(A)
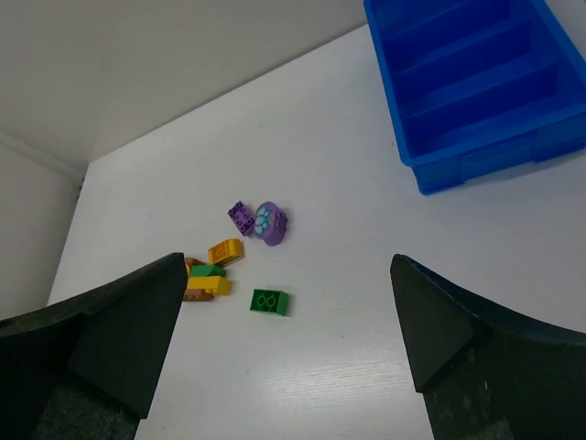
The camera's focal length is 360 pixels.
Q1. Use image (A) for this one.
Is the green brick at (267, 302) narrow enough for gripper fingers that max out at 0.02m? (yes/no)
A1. no

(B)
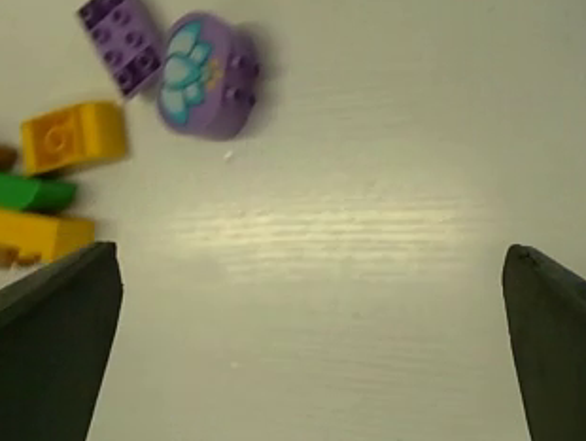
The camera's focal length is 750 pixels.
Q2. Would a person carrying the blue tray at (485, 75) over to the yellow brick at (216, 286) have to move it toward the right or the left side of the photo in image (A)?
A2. left

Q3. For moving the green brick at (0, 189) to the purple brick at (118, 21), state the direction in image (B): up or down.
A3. up

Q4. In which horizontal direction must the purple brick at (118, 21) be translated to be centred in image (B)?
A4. right

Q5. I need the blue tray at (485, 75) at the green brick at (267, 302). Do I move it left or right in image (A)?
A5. left

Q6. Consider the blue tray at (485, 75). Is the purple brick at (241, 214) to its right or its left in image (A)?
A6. left

